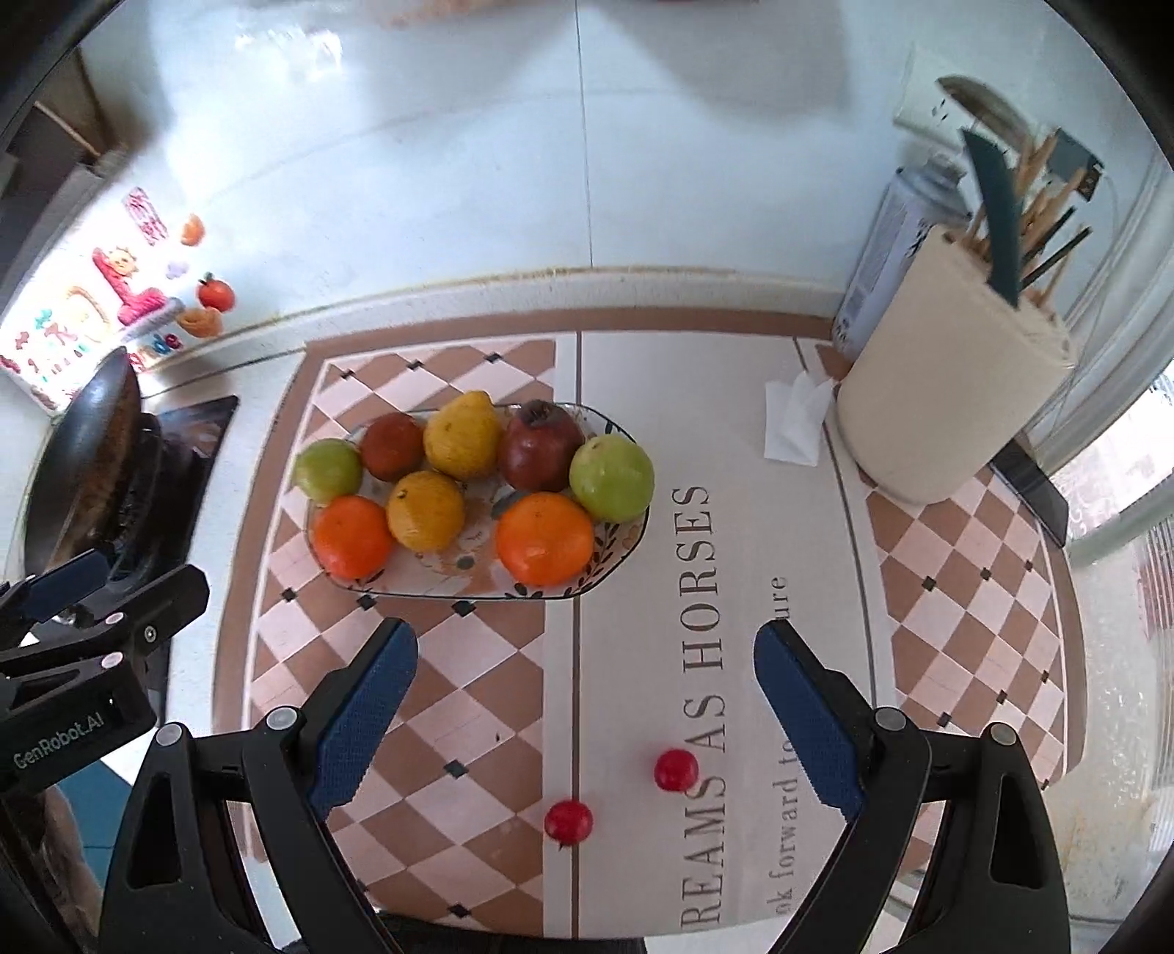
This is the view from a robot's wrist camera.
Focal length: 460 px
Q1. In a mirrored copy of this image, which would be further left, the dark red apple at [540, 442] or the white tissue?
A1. the white tissue

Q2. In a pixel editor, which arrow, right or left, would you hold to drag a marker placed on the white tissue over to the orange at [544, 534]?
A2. left

